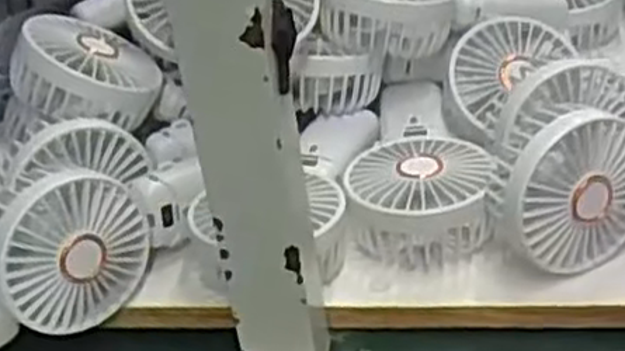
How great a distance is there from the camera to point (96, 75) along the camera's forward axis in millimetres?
582

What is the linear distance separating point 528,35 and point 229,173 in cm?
28.3

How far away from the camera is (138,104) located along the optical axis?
0.591 m

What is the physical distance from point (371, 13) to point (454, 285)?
0.586ft

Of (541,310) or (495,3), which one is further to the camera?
(495,3)

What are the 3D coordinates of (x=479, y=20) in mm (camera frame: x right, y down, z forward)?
(112, -104, 658)

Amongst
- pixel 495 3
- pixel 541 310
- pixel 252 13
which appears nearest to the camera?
pixel 252 13

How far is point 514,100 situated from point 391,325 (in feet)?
0.463

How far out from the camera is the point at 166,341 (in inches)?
21.55

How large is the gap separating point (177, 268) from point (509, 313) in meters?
0.193

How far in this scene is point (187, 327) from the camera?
557 mm

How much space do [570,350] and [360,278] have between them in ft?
0.397

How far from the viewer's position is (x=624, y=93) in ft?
1.854

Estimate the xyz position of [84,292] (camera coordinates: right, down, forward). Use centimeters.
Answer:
(-12.1, 6.3, 53.1)

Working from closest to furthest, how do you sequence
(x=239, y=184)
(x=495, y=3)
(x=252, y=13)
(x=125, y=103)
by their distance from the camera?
(x=252, y=13), (x=239, y=184), (x=125, y=103), (x=495, y=3)

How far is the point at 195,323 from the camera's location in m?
0.554

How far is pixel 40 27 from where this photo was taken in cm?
58.5

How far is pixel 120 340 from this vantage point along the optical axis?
55.7 centimetres

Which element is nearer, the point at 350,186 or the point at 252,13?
the point at 252,13

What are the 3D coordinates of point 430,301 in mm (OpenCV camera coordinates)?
(64, 68, 531)

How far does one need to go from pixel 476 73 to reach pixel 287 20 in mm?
238

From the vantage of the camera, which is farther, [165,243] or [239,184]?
[165,243]

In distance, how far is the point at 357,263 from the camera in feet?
1.854
